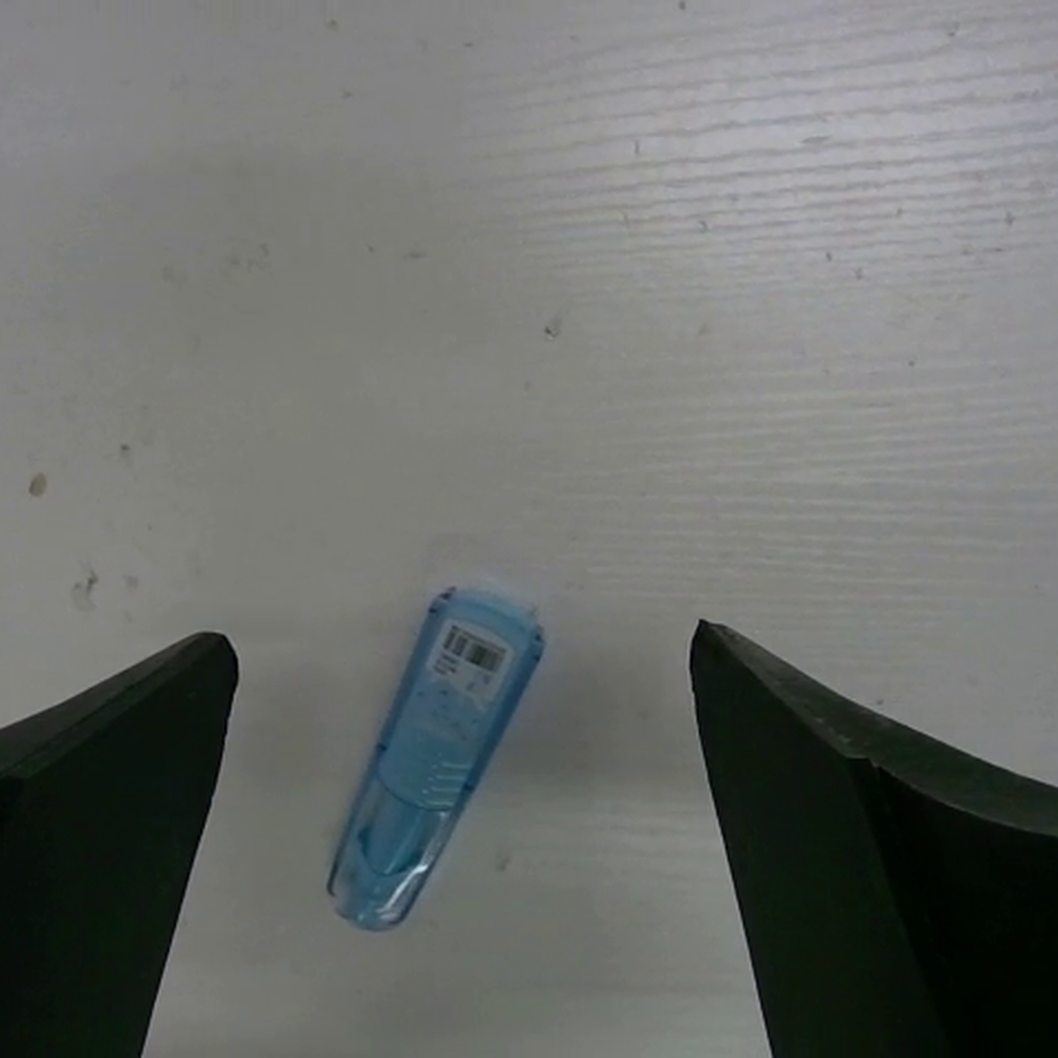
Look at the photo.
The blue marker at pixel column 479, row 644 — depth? 18.9 centimeters.
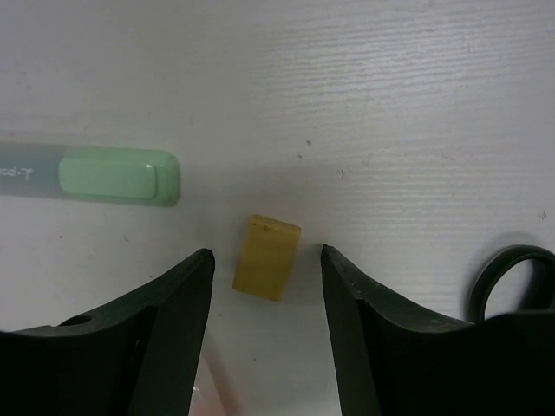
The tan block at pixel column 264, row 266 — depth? 14.5 centimeters.
